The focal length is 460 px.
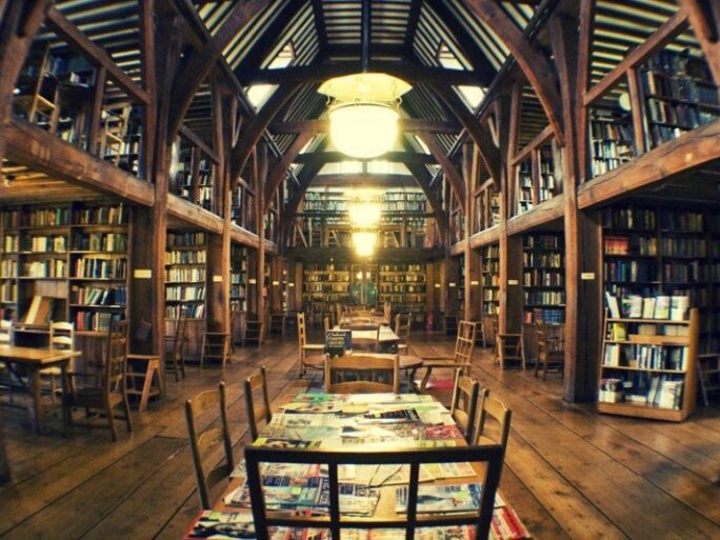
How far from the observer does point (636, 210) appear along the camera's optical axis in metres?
6.07

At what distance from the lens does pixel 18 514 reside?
2528mm

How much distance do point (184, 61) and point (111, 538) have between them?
7.14 metres

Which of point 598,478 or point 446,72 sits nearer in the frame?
point 598,478

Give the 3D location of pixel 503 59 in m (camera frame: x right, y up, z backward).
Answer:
(2.39, 3.51, -7.66)

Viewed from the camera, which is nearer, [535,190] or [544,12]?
[544,12]

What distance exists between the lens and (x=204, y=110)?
8.72 m

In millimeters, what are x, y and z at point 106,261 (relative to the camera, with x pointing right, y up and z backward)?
(-3568, 118, -6391)

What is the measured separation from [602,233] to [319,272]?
458 inches

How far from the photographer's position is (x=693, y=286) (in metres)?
6.18

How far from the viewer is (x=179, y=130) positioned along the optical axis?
5881 mm

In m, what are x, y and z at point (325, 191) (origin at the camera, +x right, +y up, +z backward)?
(-1.30, 2.97, -17.19)

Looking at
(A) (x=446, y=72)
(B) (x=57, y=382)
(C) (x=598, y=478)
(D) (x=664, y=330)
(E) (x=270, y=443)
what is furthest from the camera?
(A) (x=446, y=72)

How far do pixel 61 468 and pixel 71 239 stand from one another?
4.19m

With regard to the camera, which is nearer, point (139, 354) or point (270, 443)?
point (270, 443)

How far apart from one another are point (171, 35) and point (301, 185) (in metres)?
8.81

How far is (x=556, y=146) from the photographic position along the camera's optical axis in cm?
635

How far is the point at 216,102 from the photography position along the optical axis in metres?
7.12

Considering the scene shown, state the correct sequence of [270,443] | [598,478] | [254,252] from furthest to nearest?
[254,252] → [598,478] → [270,443]

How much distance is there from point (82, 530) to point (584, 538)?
258cm

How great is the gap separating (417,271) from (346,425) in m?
14.4

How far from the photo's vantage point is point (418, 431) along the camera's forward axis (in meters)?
1.92

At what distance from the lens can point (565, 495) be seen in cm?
282
